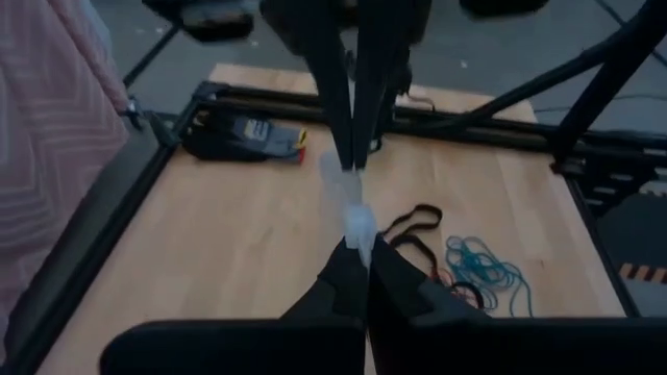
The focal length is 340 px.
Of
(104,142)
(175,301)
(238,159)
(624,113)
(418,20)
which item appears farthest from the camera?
(624,113)

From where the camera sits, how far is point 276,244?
0.495 m

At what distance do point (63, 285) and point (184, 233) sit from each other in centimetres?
15.3

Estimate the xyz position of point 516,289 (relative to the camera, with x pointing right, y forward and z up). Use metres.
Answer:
(0.253, 0.470, -0.138)

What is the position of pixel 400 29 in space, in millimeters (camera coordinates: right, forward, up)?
(29, 148, 71)

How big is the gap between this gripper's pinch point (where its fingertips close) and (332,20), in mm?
98

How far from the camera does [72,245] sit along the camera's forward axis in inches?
47.81

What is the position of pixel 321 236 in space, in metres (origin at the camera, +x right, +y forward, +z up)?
(-0.021, 0.508, -0.070)

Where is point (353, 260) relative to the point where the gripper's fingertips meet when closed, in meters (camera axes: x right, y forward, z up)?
(-0.006, -0.026, 0.002)

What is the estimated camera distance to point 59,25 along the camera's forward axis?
3.348 feet

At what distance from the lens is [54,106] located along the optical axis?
1063 millimetres

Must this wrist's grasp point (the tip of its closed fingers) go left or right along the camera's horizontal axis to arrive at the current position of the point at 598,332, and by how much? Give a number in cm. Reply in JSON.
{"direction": "right", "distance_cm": 1.8}

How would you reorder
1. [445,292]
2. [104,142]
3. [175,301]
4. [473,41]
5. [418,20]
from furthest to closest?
[473,41] > [104,142] > [175,301] > [418,20] > [445,292]

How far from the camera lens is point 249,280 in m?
0.456

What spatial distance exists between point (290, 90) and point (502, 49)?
96.05 inches

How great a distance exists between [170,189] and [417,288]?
0.559m

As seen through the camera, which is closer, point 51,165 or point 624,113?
point 51,165

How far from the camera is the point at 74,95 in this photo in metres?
1.100

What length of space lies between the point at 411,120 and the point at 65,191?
1.193 metres

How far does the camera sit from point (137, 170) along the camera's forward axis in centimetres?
54.9

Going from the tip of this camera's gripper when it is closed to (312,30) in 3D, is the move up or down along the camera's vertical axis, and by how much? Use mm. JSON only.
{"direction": "up", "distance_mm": 87}

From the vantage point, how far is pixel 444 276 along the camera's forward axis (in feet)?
1.550

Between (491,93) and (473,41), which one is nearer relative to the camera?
(491,93)

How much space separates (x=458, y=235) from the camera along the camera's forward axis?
524 millimetres

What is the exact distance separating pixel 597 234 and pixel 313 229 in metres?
0.460

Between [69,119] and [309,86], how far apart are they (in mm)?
895

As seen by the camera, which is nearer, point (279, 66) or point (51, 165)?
point (51, 165)
